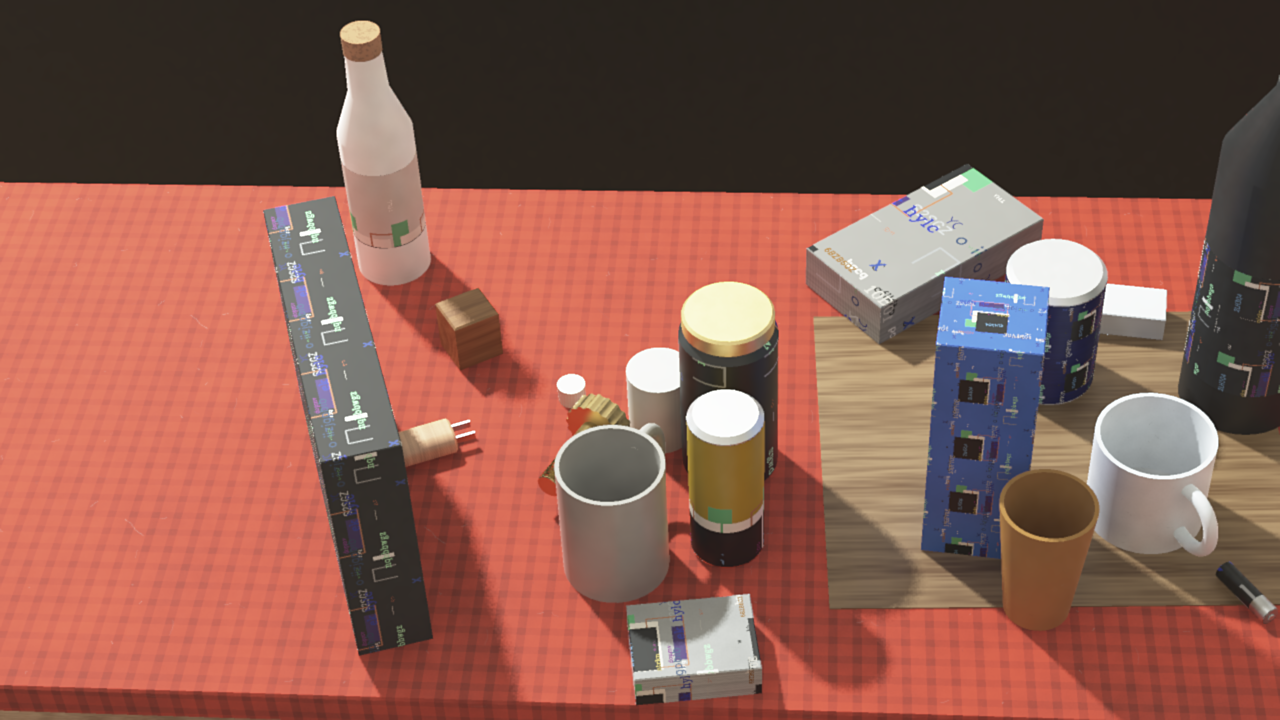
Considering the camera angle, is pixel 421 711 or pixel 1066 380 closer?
pixel 421 711

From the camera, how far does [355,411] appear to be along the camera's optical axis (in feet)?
4.674

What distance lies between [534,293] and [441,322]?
10.1 cm

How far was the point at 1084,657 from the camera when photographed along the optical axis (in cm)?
150.2

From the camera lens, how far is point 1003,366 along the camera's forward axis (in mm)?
1438

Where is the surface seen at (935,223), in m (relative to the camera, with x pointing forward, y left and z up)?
(1.775, -0.239, 0.110)

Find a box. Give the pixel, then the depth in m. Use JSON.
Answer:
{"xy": [981, 409], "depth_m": 1.468}

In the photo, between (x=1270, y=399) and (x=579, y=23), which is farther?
(x=579, y=23)

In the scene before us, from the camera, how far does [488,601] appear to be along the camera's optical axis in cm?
155.8

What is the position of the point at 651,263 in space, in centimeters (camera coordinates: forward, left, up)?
(181.5, -1.0, 8.0)

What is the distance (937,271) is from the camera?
1.733 meters

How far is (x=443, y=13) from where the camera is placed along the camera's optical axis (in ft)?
6.925

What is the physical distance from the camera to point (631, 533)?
1.506 meters

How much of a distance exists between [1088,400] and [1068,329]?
0.281ft

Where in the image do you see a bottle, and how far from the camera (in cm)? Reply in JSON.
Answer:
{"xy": [380, 166], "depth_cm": 172.3}

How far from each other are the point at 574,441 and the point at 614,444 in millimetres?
33

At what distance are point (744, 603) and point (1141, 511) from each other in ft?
0.941

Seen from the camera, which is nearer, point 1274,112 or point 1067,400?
point 1274,112

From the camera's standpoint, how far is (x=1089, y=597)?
1538 millimetres
